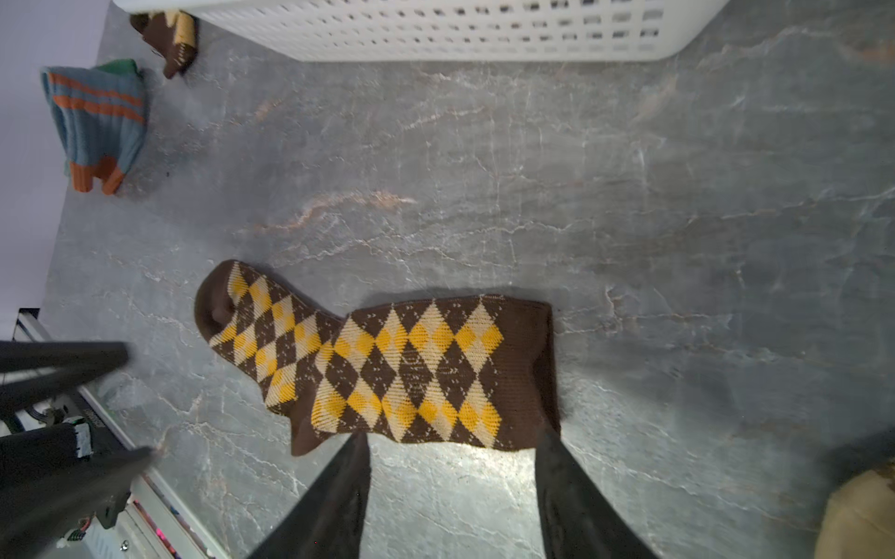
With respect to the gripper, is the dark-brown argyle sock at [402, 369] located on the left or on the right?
Left, I think.
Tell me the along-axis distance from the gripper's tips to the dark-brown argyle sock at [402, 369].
3.2 in forward.
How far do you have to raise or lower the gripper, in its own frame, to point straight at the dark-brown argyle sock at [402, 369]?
Move 1.7 in down.
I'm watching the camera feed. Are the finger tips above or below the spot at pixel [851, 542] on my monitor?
The finger tips appear above the spot at pixel [851, 542] in the image.
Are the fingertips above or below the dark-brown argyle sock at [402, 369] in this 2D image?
The fingertips appear below the dark-brown argyle sock at [402, 369] in the 2D image.
